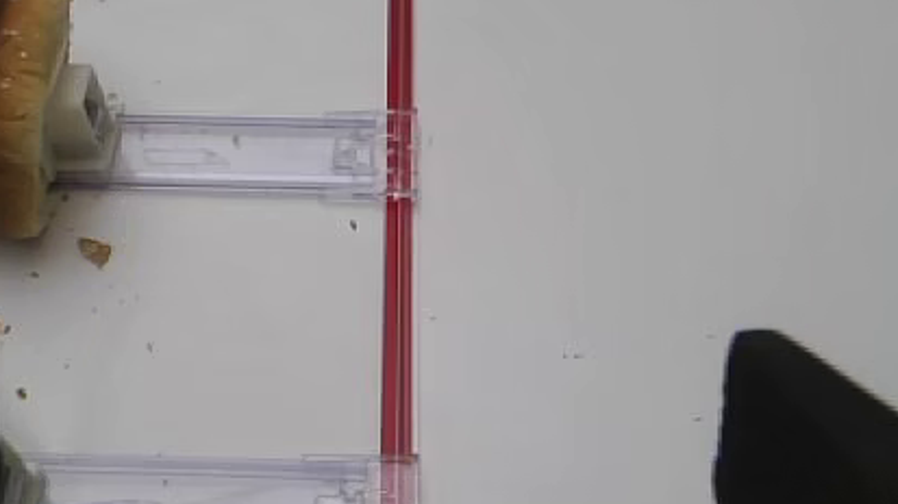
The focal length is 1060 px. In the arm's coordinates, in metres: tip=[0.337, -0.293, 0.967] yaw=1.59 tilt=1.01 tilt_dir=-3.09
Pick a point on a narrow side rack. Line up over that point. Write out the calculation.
Narrow side rack: pixel (235, 150)
Where the gripper would land: below the picture
Gap right in the picture ≈ -0.054 m
Gap up in the picture ≈ 0.187 m
Picture right, in the arm's axes = (cos(yaw), sin(yaw)) = (cos(1.59), sin(1.59)) = (-0.019, 1.000)
Picture up, in the arm's axes = (-sin(yaw), cos(yaw)) = (-1.000, -0.019)
Move = gap right · picture right + gap up · picture up = -0.054 · (-0.019, 1.000) + 0.187 · (-1.000, -0.019) = (-0.186, -0.058) m
Target = tip + move = (0.337, -0.293) + (-0.186, -0.058) = (0.151, -0.351) m
Distance to move = √((-0.186)² + (-0.058)²) = 0.195 m
Lined up to begin with (within 0.02 m)? 0.195 ≥ 0.02, so no
